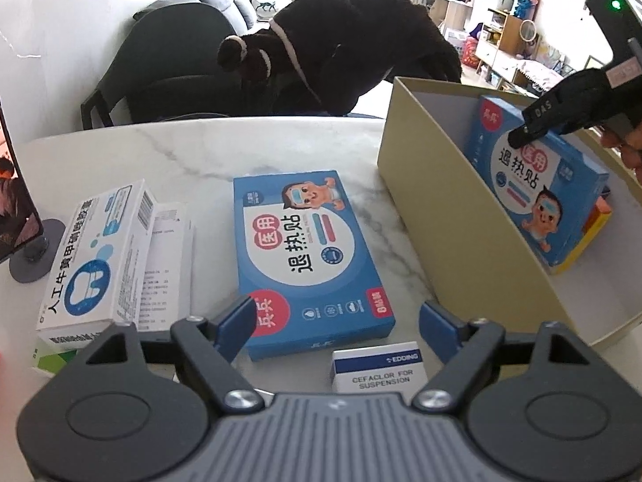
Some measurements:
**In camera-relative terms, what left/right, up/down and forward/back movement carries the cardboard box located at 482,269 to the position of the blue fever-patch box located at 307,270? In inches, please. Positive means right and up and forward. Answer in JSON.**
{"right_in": -4.6, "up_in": -0.2, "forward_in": 1.9}

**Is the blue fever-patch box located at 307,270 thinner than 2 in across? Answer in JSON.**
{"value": false}

